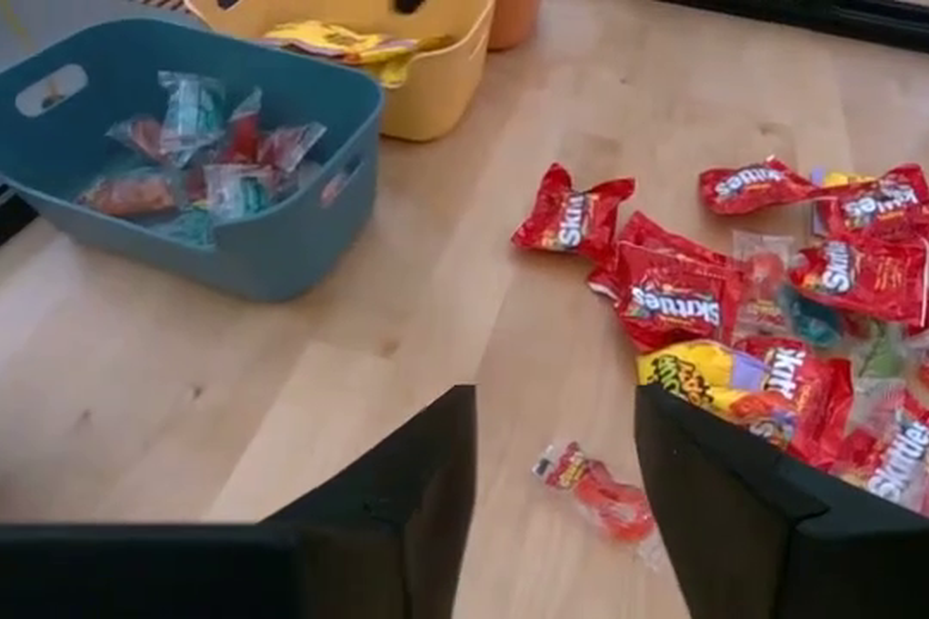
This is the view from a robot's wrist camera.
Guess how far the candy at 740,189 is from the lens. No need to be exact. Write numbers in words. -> Three hundred eighty-eight millimetres.
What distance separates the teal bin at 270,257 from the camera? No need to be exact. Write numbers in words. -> Two hundred eighty-two millimetres.
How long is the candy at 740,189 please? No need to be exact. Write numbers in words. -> Seventy-three millimetres.
